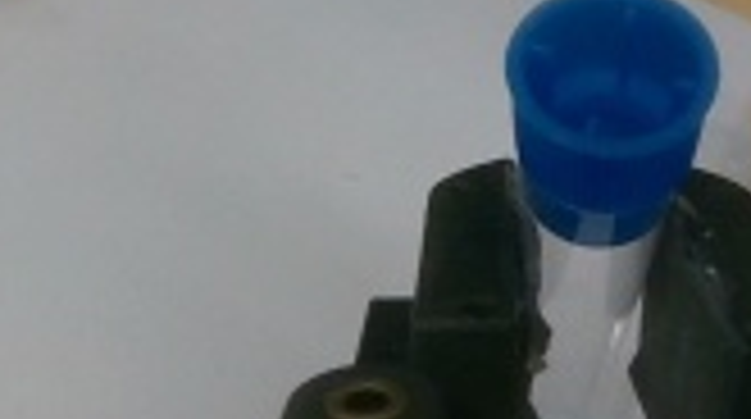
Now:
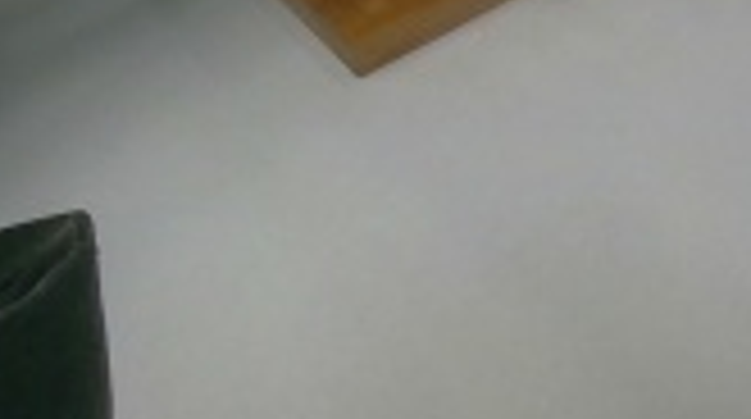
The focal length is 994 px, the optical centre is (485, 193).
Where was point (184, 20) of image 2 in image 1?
out of view
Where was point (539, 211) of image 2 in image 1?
out of view
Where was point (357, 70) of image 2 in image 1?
out of view
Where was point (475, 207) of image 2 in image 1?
out of view
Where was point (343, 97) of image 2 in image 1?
out of view
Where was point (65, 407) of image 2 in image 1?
on the gripper
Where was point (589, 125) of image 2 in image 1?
out of view
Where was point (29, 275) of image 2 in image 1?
on the gripper
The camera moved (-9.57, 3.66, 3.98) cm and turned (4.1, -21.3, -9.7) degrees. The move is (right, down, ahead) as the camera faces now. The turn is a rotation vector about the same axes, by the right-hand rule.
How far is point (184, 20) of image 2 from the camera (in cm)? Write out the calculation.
Match in image 1: out of view, so can't triangulate
Depth by eye ~ 35.9 cm
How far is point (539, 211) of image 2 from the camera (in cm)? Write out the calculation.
Match in image 1: out of view, so can't triangulate
Depth by eye ~ 27.9 cm
